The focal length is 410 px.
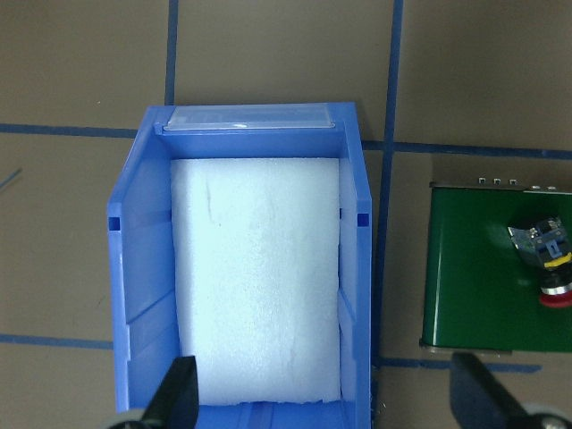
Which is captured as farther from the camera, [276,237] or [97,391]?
[97,391]

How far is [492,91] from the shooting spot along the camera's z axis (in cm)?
44.0

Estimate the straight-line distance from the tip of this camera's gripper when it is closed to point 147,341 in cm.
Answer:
24.7

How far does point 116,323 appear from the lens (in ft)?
1.070

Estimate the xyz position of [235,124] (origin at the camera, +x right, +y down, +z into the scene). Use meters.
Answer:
(-0.049, -0.085, 0.384)

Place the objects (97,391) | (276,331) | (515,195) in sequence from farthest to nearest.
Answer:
(97,391)
(276,331)
(515,195)

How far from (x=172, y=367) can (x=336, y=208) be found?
11.84 inches

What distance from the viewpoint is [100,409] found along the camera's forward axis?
47.0 cm

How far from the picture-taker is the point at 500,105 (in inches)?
17.34

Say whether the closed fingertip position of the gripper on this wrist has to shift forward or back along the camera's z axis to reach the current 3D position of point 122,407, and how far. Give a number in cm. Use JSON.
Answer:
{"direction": "forward", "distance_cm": 16.9}

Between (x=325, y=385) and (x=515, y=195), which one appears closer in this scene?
(x=515, y=195)

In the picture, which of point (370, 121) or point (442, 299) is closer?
point (442, 299)

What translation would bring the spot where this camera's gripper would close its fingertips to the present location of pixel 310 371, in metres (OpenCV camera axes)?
(0.010, 0.103, 0.268)

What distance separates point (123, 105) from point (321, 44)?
8.77 inches

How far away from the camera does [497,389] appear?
11.8cm

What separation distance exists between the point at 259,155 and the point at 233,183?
0.126 ft

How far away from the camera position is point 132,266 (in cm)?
34.0

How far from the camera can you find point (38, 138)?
45.3 cm

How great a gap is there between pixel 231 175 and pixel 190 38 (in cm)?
15.7

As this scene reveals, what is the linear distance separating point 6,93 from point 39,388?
33.2cm

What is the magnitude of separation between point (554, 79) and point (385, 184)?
20.9 cm

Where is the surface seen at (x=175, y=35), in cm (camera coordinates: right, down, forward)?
(-12.1, -19.3, 44.3)

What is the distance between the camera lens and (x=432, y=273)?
1.265 feet

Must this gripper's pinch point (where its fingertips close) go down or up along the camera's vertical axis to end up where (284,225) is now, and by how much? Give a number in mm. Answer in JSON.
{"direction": "up", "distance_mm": 48}

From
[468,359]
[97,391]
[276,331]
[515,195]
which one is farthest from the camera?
[97,391]

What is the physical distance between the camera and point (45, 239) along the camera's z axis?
459 millimetres

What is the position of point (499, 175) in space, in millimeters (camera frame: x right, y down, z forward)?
(226, -44, 445)
